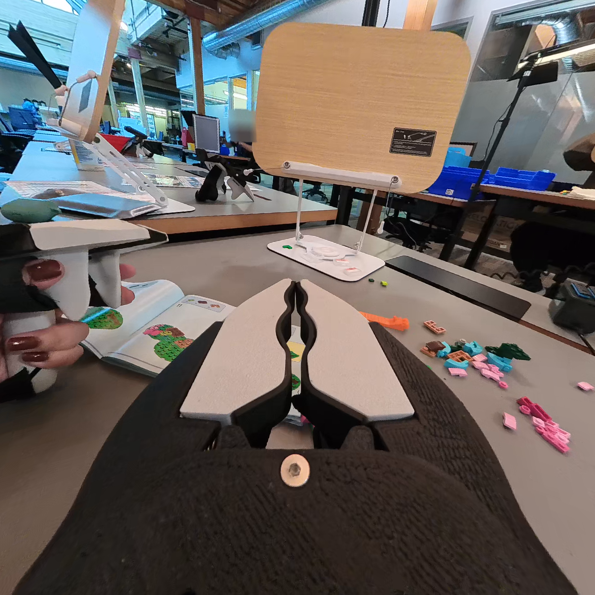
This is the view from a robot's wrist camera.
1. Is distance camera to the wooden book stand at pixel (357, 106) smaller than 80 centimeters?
Yes
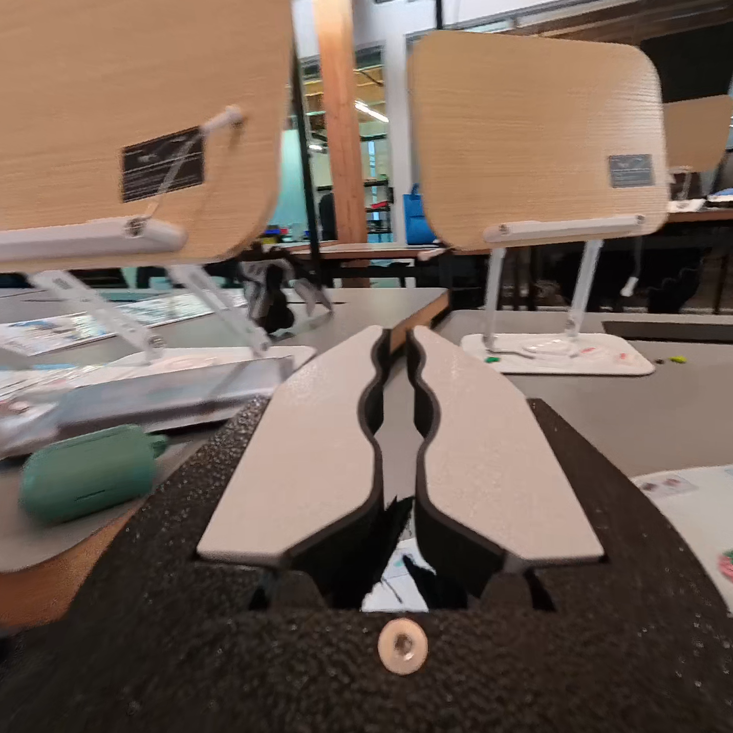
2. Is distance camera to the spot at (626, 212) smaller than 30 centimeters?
No
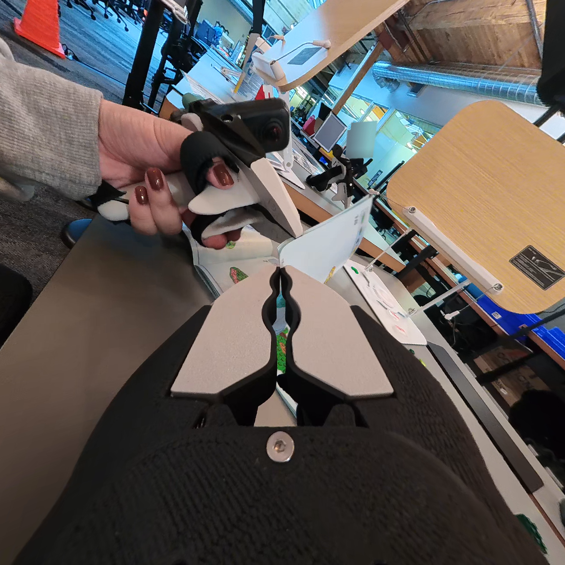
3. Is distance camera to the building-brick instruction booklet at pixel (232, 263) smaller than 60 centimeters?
Yes
